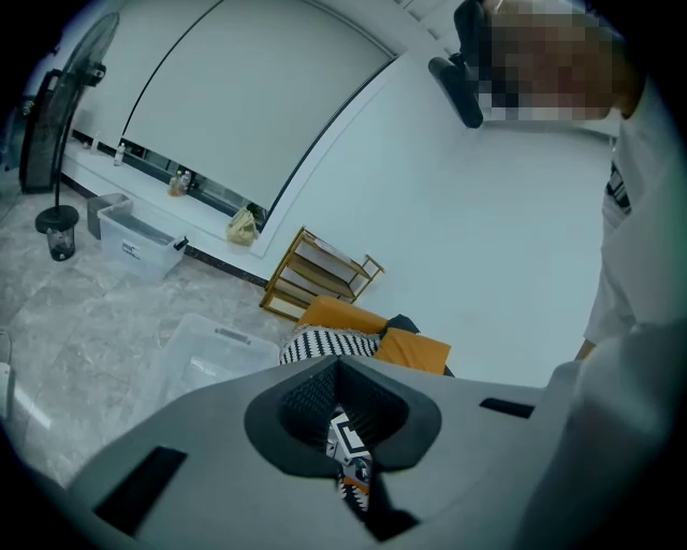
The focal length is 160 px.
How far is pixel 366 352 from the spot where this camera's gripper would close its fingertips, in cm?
92.5

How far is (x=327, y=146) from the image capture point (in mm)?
1006

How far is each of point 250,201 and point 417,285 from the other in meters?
1.55

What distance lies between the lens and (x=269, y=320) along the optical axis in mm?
1166

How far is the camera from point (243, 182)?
42.45 inches

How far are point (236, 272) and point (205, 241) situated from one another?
1.188 feet

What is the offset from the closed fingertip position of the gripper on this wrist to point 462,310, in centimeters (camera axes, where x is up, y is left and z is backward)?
(-15.9, -72.6, -73.1)

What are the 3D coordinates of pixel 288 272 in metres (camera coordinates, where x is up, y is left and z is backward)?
(0.031, 0.463, -1.423)

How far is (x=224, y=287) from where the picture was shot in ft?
3.67

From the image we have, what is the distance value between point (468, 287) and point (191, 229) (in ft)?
6.49

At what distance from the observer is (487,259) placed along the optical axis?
81.2 centimetres

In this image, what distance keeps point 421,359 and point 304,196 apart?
129.4 centimetres

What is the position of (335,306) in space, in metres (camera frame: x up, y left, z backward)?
(-0.167, 0.025, -0.870)

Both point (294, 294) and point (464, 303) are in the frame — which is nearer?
point (464, 303)

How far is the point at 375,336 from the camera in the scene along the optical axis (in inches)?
42.11

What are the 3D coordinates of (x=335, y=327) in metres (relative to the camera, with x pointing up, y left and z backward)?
(-0.299, 0.027, -0.926)

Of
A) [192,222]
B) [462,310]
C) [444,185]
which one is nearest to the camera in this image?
[462,310]

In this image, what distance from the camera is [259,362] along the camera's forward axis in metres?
0.72

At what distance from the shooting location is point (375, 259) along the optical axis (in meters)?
1.57

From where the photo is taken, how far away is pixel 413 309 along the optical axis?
3.623 ft

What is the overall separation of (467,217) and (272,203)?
1.54 meters

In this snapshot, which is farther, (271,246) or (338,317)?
(271,246)

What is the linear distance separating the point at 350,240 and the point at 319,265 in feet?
1.19

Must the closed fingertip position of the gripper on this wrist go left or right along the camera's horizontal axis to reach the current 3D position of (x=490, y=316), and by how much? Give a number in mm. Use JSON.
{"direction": "right", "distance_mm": 821}

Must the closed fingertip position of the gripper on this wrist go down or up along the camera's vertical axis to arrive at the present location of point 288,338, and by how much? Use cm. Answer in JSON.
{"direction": "down", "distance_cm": 30.3}

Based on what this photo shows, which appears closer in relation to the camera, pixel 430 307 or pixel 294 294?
pixel 430 307

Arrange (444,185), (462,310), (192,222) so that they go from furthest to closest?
1. (444,185)
2. (192,222)
3. (462,310)
